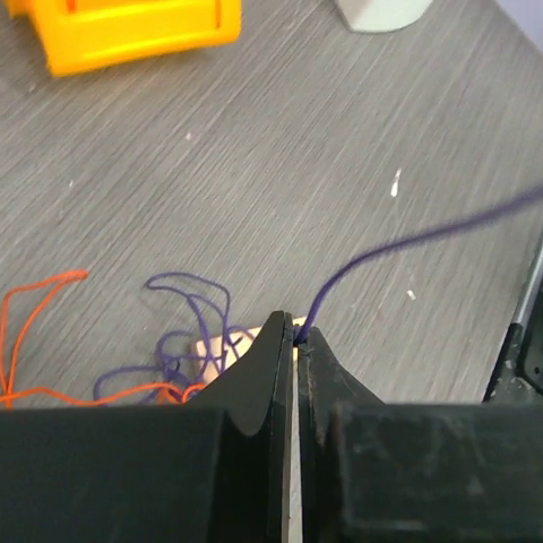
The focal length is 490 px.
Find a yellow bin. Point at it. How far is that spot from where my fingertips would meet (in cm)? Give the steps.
Where the fingertips would meet: pixel (295, 333), depth ≈ 14.9 cm
Yellow bin: pixel (96, 33), depth ≈ 26.1 cm
Forward = object depth − fingertip depth = 26.1 − 14.9 = 11.2 cm
Right of the fingertips ≈ -10.9 cm
Down from the fingertips ≈ -14.7 cm
Straight-line distance = √(forward² + right² + down²) = √(11.2² + (-10.9)² + (-14.7)²) = 21.5 cm
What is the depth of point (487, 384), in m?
0.387
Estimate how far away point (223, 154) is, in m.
0.324
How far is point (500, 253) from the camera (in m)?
0.428
